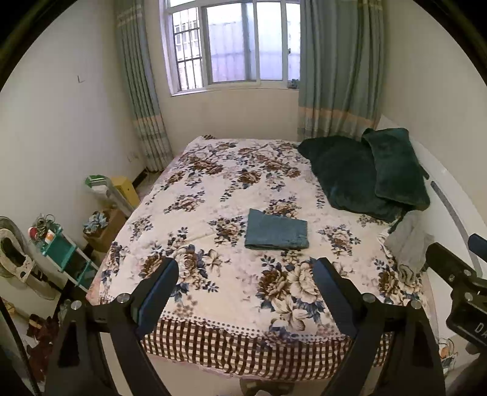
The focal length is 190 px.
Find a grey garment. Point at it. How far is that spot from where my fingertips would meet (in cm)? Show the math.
Where the fingertips would meet: at (246, 254), depth ≈ 13.1 cm
Grey garment: at (268, 231), depth ≈ 98.7 cm
Forward = object depth - fingertip depth = 98.7 - 13.1 = 85.6 cm
Right of the fingertips ≈ 11.4 cm
Down from the fingertips ≈ 10.0 cm
Straight-line distance = √(forward² + right² + down²) = √(85.6² + 11.4² + 10.0²) = 86.9 cm
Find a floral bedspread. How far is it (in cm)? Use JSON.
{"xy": [242, 311], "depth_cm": 70.8}
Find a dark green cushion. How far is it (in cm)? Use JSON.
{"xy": [399, 171], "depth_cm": 89.7}
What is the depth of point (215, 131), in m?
2.125
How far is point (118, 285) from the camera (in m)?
0.780
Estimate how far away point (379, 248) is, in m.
0.880
